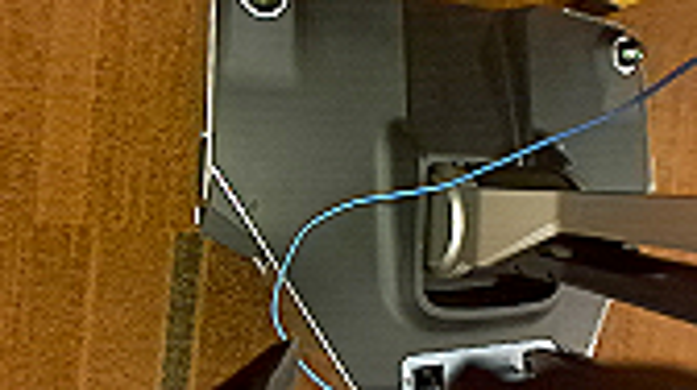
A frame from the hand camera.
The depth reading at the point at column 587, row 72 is 55.6 cm.
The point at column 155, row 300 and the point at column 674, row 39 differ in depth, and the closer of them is the point at column 155, row 300.
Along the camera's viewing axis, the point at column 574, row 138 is 54.0 cm out.
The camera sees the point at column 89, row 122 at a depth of 61.9 cm.
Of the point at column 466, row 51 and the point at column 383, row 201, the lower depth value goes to the point at column 383, row 201.
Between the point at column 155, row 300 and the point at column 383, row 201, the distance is 48.2 cm.
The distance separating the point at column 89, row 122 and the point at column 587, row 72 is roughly 78.4 cm.
